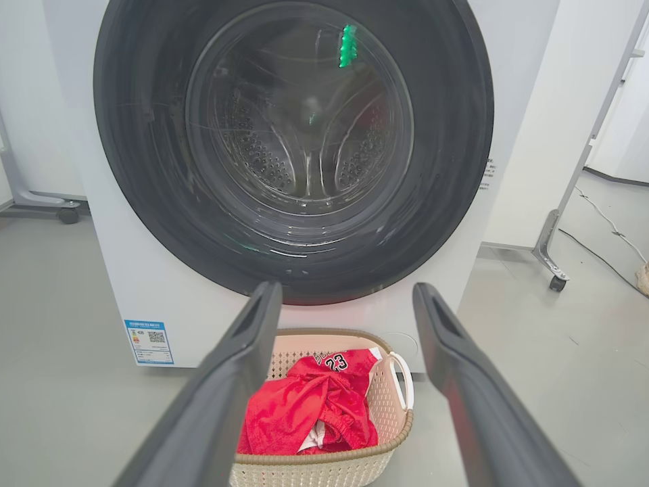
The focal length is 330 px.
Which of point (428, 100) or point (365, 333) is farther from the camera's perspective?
point (365, 333)

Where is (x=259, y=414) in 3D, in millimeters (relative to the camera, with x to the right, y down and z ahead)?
(-91, 244, 459)

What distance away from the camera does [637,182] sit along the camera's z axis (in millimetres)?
2717

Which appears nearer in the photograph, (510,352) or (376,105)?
(376,105)

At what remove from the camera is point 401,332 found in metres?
0.585

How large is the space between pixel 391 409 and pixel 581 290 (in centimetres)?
96.4

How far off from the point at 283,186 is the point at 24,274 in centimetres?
78.5

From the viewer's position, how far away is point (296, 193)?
1.687 feet

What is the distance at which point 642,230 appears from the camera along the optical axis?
165.2 centimetres

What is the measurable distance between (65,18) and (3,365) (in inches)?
24.02

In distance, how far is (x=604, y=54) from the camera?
0.828 meters

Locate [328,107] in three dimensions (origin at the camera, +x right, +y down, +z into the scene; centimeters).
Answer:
(0.7, -18.6, 45.9)

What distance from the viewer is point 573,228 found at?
5.101ft

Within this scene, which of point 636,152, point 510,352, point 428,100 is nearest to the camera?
point 428,100

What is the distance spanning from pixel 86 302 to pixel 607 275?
5.537 ft

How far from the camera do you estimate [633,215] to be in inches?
74.14

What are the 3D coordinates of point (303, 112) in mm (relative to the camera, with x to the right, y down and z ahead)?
(-28, -180, 467)

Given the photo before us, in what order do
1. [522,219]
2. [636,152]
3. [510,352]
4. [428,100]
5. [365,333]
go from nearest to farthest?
[428,100]
[365,333]
[510,352]
[522,219]
[636,152]

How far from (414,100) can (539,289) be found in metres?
0.923

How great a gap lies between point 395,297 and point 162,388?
0.452m

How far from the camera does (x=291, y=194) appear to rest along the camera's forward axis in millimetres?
515

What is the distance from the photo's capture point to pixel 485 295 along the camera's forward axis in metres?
0.969

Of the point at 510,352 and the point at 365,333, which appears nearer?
the point at 365,333
